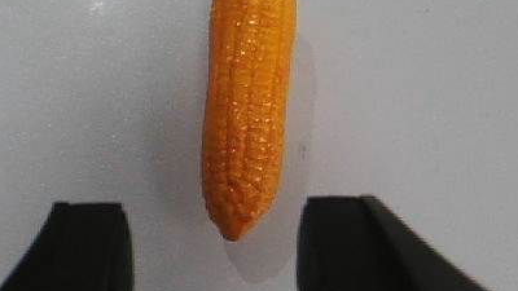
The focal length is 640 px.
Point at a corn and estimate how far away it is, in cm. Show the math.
Location: (253, 4)
Edge pixels: (207, 100), (285, 105)
Size in pixels = √((285 − 207)² + (105 − 100)²) = 78 px
Real size ≈ 3.7 cm
Depth = focal length × real size ÷ size in pixels = 640 × 3.7 ÷ 78 = 30.4 cm
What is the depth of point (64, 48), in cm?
36.1
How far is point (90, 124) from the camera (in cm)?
34.3
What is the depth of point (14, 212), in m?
0.327
